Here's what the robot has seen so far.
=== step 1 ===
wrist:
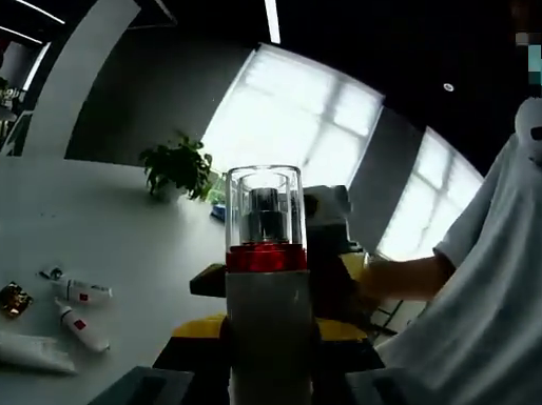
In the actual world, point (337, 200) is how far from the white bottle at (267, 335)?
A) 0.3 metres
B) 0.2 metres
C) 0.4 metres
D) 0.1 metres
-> B
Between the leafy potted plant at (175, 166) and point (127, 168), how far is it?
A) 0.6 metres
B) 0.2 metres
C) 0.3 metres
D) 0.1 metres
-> A
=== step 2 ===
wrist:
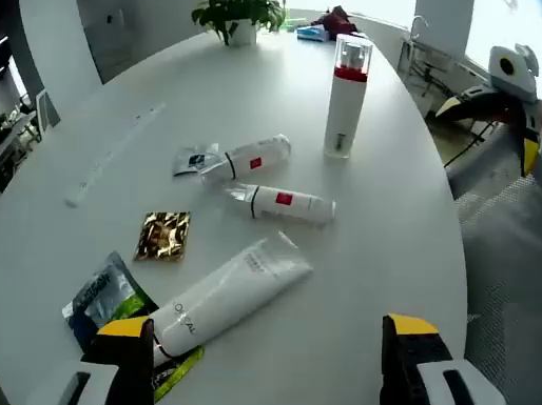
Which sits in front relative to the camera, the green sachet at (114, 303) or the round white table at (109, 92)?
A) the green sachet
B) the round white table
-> A
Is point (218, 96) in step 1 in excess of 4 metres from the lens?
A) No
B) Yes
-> A
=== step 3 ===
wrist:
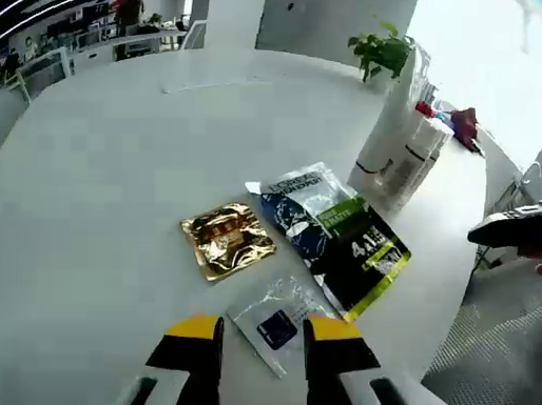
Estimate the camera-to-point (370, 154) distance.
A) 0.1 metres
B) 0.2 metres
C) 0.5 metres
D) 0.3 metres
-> B
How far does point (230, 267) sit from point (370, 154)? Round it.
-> 0.2 metres
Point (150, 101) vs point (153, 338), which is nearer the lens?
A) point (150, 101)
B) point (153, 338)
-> B
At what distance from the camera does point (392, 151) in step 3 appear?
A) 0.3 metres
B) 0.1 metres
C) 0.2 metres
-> C
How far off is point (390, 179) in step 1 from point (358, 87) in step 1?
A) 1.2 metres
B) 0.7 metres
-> A
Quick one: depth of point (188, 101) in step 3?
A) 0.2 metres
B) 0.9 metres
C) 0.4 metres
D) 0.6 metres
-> C
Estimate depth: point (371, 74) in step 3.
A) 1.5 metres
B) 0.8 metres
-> B
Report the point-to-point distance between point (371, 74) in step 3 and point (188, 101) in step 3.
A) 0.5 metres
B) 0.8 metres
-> B
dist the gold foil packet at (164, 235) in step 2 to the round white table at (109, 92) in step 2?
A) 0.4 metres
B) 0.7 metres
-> B
